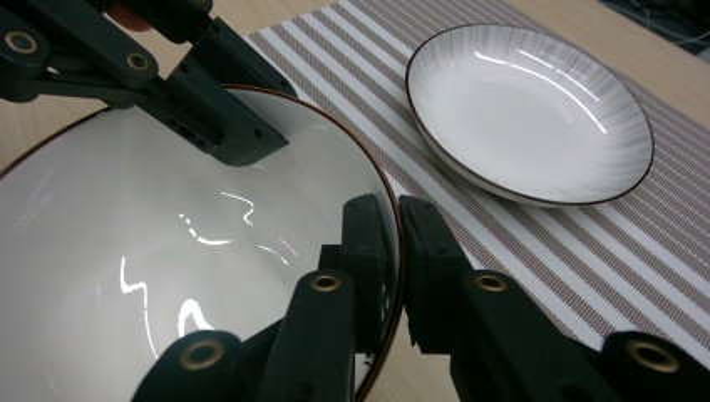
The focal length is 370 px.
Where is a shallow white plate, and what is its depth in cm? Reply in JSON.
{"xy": [531, 119], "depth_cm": 29.0}
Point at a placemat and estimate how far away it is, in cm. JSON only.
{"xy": [607, 262], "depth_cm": 23.7}
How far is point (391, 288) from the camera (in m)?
0.081
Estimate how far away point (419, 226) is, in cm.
8.3
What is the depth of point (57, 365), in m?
0.101
